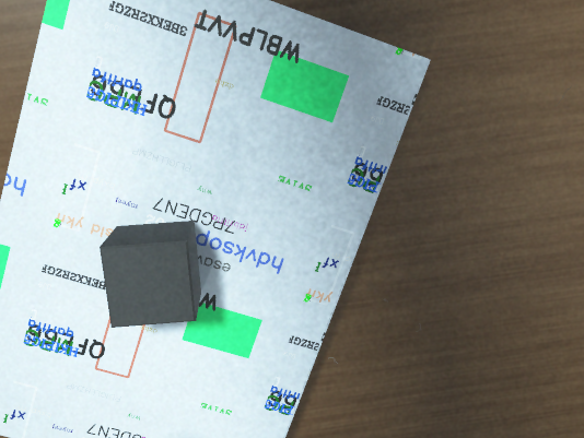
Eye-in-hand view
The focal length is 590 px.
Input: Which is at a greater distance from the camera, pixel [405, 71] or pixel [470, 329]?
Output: pixel [470, 329]
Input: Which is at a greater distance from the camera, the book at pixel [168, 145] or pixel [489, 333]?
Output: pixel [489, 333]
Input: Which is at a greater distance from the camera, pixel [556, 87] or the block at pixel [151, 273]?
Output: pixel [556, 87]
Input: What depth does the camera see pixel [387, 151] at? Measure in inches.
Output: 8.0 in
